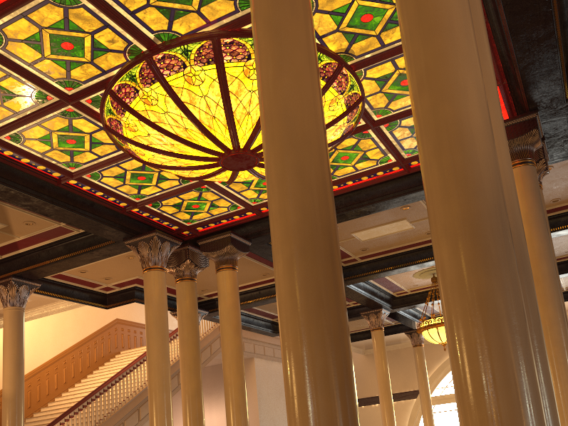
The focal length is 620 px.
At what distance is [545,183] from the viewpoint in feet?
34.0

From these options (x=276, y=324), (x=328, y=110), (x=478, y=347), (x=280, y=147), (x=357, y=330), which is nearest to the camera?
(x=478, y=347)

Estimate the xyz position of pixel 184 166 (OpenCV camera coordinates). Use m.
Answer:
(-1.17, -0.53, 7.48)

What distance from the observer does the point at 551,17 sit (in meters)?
5.96

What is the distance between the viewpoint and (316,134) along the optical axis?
3320mm

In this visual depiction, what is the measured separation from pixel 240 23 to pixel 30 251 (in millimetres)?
6608

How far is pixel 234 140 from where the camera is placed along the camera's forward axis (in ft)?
22.5

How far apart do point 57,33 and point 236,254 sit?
5.01 metres

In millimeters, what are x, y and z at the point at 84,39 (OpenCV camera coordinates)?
(-1847, -1560, 6084)

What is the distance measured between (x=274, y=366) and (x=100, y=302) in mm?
9668

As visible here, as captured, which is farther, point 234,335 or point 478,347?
point 234,335

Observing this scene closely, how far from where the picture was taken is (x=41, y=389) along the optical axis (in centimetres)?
1722

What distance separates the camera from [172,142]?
7.01 metres

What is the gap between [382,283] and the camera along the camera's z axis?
15.3 m

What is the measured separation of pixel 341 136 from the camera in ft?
25.4

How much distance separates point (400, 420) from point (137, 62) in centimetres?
2104

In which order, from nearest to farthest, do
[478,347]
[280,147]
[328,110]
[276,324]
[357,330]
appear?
[478,347] → [280,147] → [328,110] → [276,324] → [357,330]

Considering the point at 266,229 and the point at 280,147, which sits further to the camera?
the point at 266,229

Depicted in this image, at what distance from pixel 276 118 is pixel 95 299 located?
36.5ft

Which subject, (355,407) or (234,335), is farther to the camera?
(234,335)

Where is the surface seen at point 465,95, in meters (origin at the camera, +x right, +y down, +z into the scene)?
(0.82, -0.53, 2.91)

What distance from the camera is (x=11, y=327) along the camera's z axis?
35.8 ft

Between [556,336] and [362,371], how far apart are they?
19.3 meters
